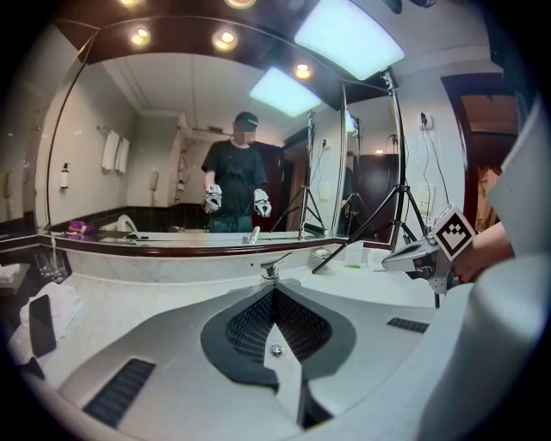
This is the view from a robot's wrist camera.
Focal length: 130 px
Which is the more faraway one, the surface at (x=174, y=264) or the surface at (x=307, y=194)? Answer in a sentence. -> Comparing the surface at (x=174, y=264) with the surface at (x=307, y=194), the object at greater depth is the surface at (x=307, y=194).
Depth to the surface at (x=182, y=213), please. Tell me briefly. -> The depth of the surface at (x=182, y=213) is 1.771 m.
Camera-to-surface at (x=314, y=148) range? Answer in a sentence. -> The camera is separated from the surface at (x=314, y=148) by 1.135 m.
